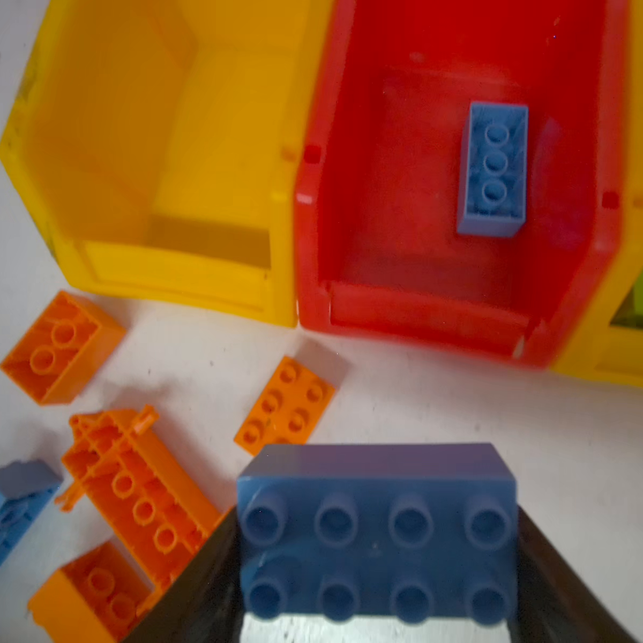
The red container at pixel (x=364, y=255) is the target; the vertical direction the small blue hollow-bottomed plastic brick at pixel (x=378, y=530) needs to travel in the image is up.
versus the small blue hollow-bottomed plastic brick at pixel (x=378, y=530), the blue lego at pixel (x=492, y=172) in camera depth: farther
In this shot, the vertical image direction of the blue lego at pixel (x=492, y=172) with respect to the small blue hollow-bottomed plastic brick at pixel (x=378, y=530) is up.
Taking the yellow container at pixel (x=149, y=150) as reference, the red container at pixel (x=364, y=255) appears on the right side in the photo.
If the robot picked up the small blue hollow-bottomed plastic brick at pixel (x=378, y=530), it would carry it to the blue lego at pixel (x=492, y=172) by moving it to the right in the frame.
